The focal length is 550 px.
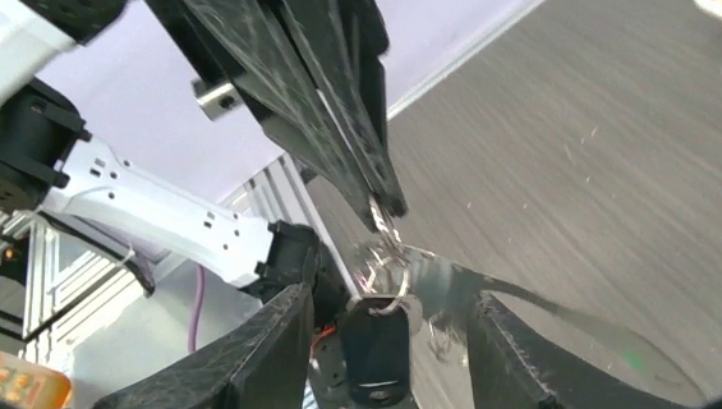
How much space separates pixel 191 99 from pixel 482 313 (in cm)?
73.8

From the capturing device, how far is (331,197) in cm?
79.3

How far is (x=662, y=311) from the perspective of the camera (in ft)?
1.569

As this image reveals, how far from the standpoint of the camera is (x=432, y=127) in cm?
76.4

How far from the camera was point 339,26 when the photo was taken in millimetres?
165

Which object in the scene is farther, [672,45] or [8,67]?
[672,45]

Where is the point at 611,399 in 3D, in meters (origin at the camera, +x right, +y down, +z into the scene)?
(0.034, 0.026, 0.070)

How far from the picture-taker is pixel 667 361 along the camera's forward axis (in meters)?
0.453

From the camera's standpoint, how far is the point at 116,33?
704mm

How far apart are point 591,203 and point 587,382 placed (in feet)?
1.773

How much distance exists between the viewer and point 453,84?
792 millimetres

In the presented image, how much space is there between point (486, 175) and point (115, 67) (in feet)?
1.595

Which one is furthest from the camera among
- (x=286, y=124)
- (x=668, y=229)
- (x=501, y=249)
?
(x=501, y=249)

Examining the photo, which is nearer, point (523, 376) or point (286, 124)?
point (523, 376)

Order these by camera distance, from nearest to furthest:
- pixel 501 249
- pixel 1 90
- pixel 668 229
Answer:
pixel 1 90 → pixel 668 229 → pixel 501 249

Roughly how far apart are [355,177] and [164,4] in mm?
87

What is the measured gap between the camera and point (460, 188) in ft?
2.228

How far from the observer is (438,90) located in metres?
0.801

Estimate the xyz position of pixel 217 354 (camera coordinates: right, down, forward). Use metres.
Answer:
(-0.025, 0.026, 0.097)

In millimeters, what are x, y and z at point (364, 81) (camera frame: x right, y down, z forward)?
(2, -46, 209)

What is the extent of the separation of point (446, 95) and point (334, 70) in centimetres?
64.6

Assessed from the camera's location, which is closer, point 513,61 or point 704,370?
point 704,370

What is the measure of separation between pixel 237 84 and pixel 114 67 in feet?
1.973
